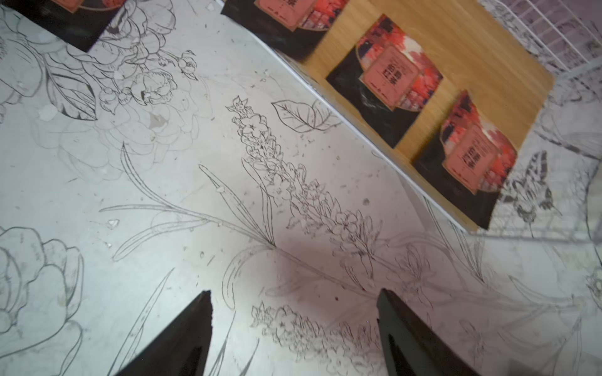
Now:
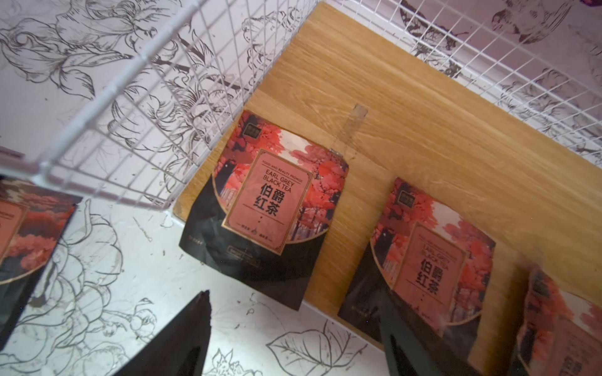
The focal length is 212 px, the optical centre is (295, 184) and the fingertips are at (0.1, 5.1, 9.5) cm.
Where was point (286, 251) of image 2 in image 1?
[297, 31]
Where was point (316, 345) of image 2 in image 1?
[306, 113]
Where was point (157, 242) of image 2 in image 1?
[202, 18]
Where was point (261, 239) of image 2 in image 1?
[280, 19]
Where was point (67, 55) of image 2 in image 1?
out of view
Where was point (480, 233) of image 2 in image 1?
[433, 65]
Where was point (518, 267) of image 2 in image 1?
[455, 96]
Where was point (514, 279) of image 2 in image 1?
[450, 102]
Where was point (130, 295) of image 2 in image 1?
[179, 45]
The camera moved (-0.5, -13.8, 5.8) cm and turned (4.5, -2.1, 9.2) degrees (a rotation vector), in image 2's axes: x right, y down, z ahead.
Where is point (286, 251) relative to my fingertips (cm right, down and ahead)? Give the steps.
In image 1: (297, 31)
Lens distortion: small, but non-square pixels can throw off triangulation
Estimated depth: about 12.4 cm
Right of the camera: about -0.5 cm
Down from the camera: about 3.7 cm
From the fingertips = (right, down, depth) - fingertips = (-0.5, 3.7, 12.4) - (0.1, 5.1, 9.5) = (-0.6, -1.4, 2.9) cm
Would the fingertips close on that exact spot? no
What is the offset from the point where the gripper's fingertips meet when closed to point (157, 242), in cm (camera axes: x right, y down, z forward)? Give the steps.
In image 1: (202, 18)
Lens distortion: small, but non-square pixels can throw off triangulation
Estimated depth: about 13.4 cm
Right of the camera: about -8.7 cm
Down from the camera: about 3.5 cm
From the fingertips = (right, down, depth) - fingertips = (-8.7, 3.5, 13.4) - (0.1, 5.1, 9.5) = (-8.8, -1.6, 3.9) cm
Would the fingertips close on that exact spot? no
